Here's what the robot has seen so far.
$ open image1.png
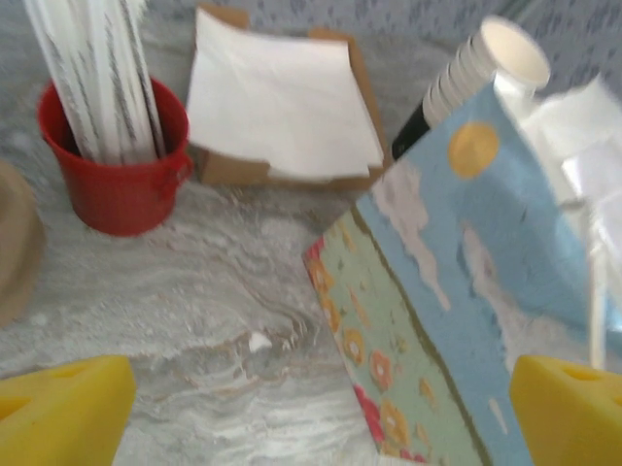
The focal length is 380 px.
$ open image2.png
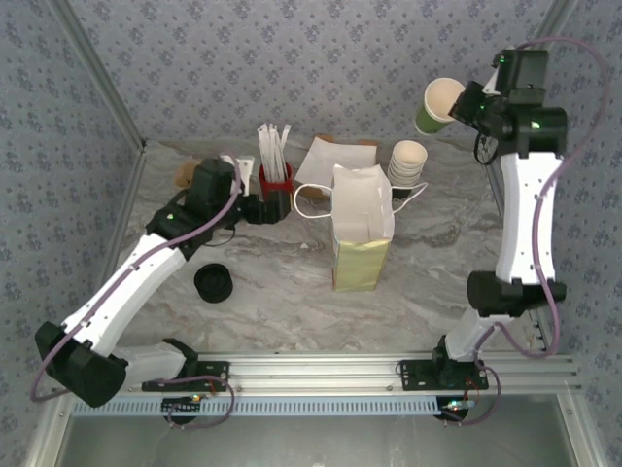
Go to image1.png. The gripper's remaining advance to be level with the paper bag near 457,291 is 12.4 centimetres.
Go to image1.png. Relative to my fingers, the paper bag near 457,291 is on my right.
